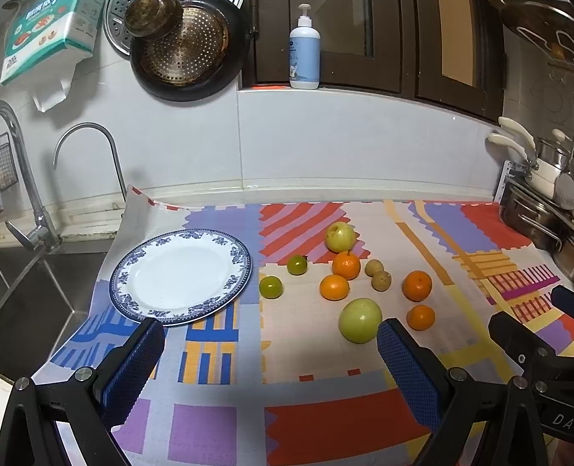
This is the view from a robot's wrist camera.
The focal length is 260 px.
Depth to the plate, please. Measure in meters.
Maybe 0.305 m.
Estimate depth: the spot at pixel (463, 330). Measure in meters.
The depth is 0.268 m.
